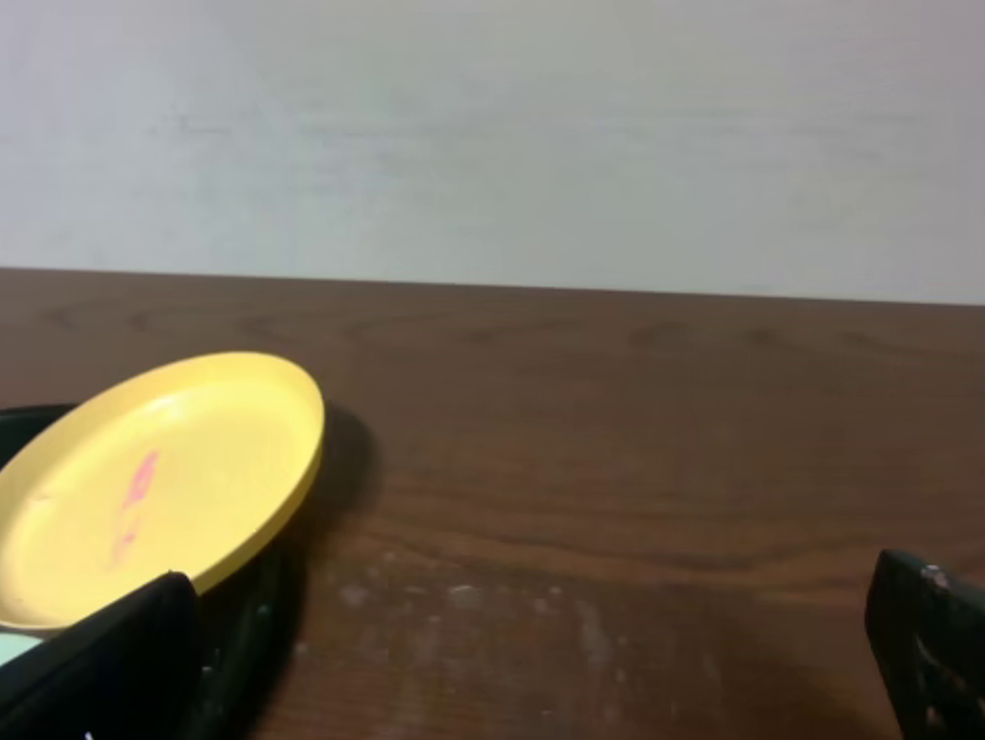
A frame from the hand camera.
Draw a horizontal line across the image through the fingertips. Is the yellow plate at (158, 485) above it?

yes

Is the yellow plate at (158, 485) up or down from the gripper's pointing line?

down

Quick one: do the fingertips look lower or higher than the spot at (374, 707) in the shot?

higher

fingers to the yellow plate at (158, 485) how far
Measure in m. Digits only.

0.331

